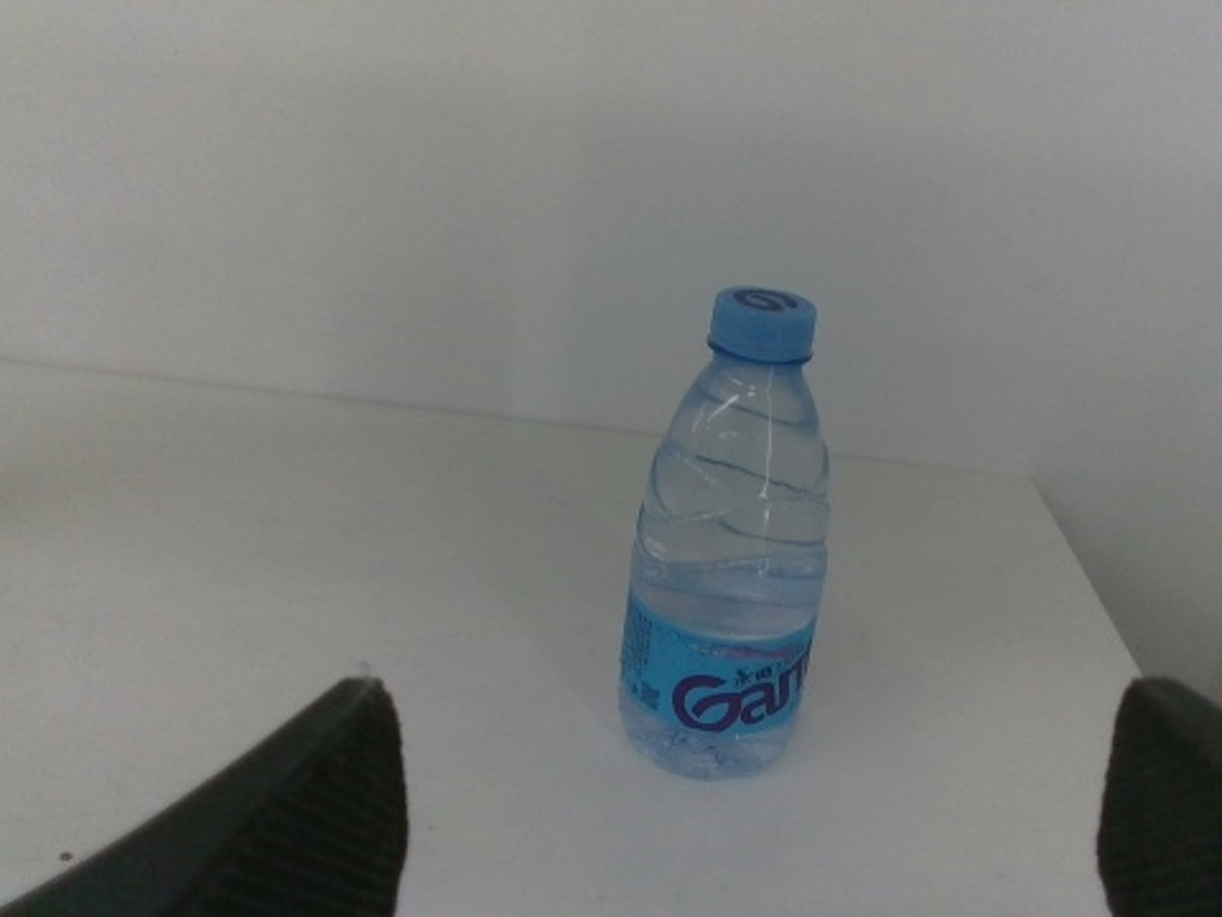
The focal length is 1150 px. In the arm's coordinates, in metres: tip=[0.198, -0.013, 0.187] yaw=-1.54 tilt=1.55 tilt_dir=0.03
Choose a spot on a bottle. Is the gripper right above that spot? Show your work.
Bottle: pixel (726, 587)
Spot straight below the gripper: below the image
Gap right in the image ≈ 0.013 m
Gap up in the image ≈ 0.221 m
Image right, in the arm's axes = (cos(yaw), sin(yaw)) = (cos(-1.54), sin(-1.54)) = (0.031, -1.000)
Image up, in the arm's axes = (-sin(yaw), cos(yaw)) = (1.000, 0.031)
Move = gap right × image right + gap up × image up = 0.013 × (0.031, -1.000) + 0.221 × (1.000, 0.031) = (0.221, -0.006) m
New position = tip + move = (0.198, -0.013) + (0.221, -0.006) = (0.419, -0.019) m
Length of the move = √(0.221² + (-0.006)²) = 0.221 m
Lined up (within 0.02 m)? 0.221 ≥ 0.02, so no
